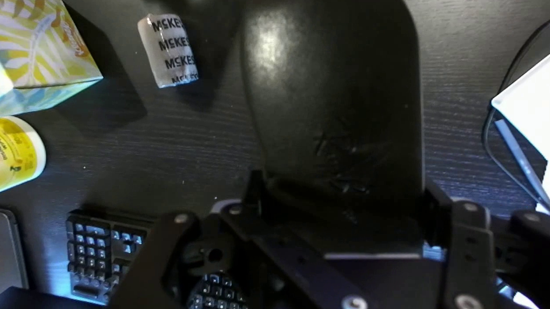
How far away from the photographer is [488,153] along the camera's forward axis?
1.196ft

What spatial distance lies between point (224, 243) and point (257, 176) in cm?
4.3

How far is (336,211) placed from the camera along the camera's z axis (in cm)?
13.7

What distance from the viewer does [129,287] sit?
0.268ft

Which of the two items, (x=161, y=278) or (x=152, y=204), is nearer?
(x=161, y=278)

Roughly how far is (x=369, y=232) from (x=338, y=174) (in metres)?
0.029

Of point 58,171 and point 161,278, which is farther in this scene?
point 58,171

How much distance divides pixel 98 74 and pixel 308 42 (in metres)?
0.409

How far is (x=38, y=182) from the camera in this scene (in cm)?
53.2

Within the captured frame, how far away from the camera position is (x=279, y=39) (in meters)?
0.124

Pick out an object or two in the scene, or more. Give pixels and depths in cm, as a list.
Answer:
- wrapped roll (168, 49): 36.5 cm
- yellow wipes tub (14, 156): 45.7 cm

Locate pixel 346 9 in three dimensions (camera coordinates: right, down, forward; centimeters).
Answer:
(2.6, -5.4, 11.9)

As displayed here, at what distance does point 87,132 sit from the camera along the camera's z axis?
18.89 inches

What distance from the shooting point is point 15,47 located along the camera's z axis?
0.336m

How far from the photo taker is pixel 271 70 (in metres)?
0.128

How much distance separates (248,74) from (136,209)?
43.9 cm

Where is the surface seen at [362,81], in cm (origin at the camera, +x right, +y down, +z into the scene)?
(3.4, -2.8, 12.5)

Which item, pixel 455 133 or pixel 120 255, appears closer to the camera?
pixel 455 133
